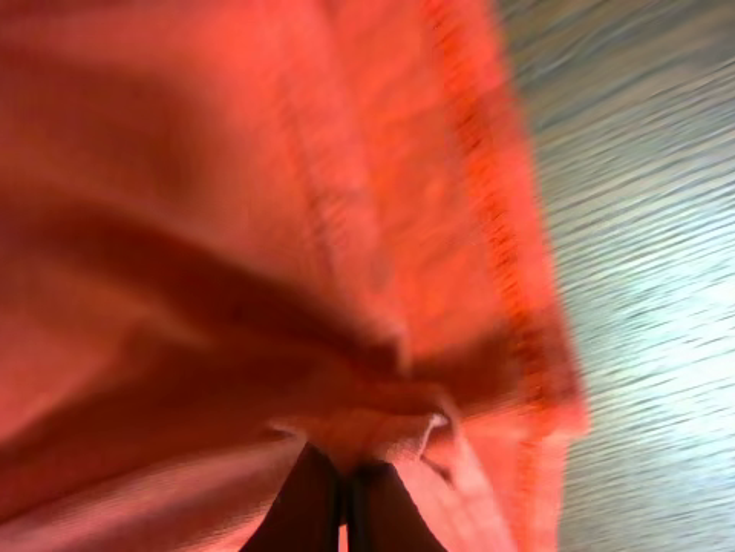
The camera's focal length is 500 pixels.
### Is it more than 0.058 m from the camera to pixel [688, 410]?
yes

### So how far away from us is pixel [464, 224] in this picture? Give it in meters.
approximately 0.124 m

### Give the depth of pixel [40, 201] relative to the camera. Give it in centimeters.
approximately 12.5 cm

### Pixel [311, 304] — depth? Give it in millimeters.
approximately 131 mm

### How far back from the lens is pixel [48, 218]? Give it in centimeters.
approximately 12.7 cm

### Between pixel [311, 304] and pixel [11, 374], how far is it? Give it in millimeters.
approximately 92 mm

